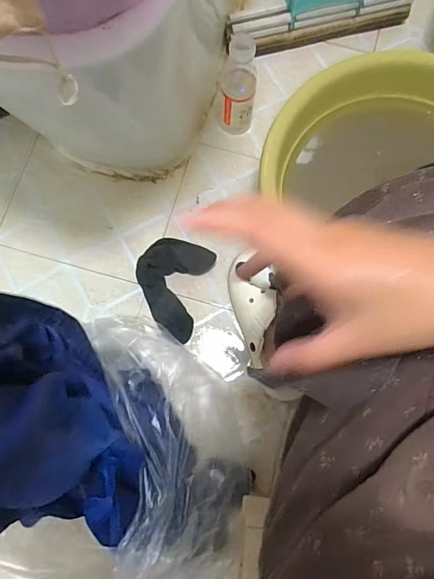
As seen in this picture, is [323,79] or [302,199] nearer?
[323,79]

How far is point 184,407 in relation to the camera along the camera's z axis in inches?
27.37

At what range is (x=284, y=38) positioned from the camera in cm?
83.6

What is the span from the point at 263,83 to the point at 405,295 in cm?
75.8

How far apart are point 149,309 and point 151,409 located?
0.604ft

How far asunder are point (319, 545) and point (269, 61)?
86.1 centimetres

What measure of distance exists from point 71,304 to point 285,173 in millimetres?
438

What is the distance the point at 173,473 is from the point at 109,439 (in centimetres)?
15.9

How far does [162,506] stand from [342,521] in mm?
337

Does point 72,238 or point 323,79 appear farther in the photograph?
point 72,238

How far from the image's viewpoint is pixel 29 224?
787 mm

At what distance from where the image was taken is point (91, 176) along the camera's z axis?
31.51 inches

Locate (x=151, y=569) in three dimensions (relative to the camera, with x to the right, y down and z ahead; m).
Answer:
(-0.077, 0.332, 0.493)

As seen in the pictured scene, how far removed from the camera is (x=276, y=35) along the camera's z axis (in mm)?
831

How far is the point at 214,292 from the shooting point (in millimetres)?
756

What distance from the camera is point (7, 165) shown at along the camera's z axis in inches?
31.48

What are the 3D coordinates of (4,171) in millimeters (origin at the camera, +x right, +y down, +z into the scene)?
(-407, -225, 797)

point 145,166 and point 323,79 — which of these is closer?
point 323,79

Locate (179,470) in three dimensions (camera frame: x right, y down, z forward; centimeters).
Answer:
(-5.2, 25.4, 58.5)

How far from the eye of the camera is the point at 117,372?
619 mm

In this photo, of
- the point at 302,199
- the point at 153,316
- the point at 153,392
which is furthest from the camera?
the point at 302,199

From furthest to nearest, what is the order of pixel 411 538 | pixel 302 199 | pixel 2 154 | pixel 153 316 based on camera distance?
pixel 302 199
pixel 2 154
pixel 153 316
pixel 411 538

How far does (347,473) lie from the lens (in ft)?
1.016
